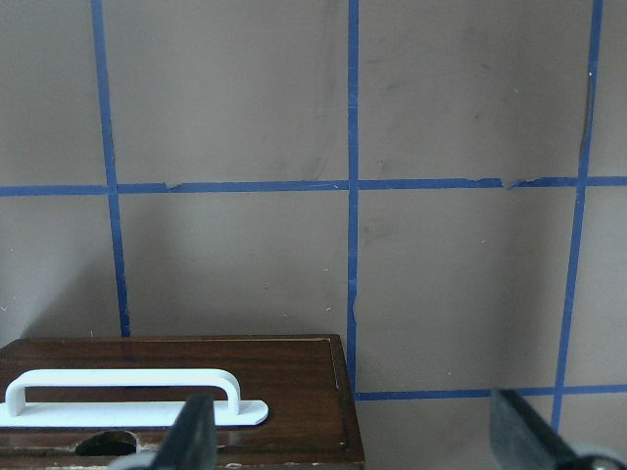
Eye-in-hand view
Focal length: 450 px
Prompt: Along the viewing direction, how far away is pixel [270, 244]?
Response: 477 mm

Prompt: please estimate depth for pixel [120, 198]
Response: 463 mm

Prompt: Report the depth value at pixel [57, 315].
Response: 485 mm

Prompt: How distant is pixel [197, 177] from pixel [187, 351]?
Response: 175 mm

